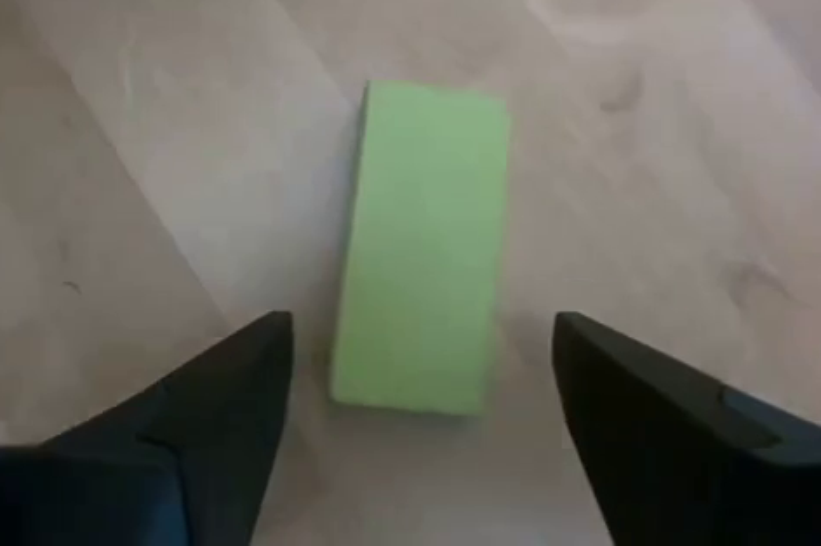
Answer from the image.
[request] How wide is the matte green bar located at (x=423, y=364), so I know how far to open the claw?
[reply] That'd be about 2.8 centimetres.
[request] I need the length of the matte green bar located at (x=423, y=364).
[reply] I'd guess 6.2 centimetres.
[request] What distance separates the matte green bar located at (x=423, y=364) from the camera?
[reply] 10.4 centimetres, roughly.
